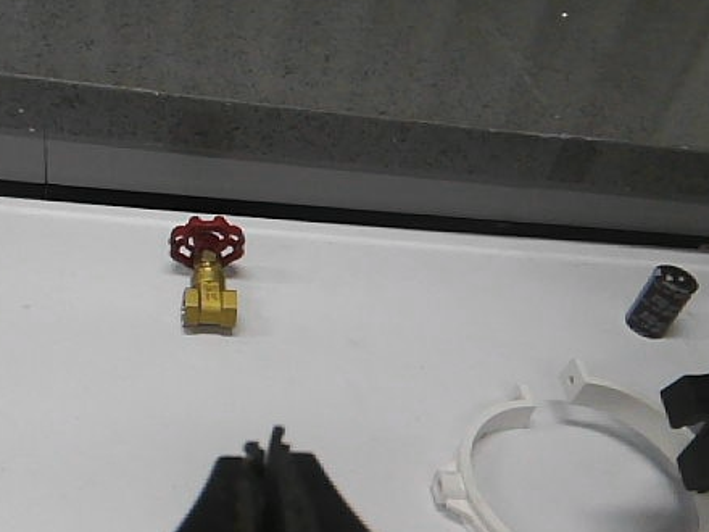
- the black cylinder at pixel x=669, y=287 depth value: 55.4 centimeters
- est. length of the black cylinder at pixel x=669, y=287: 5.3 centimeters
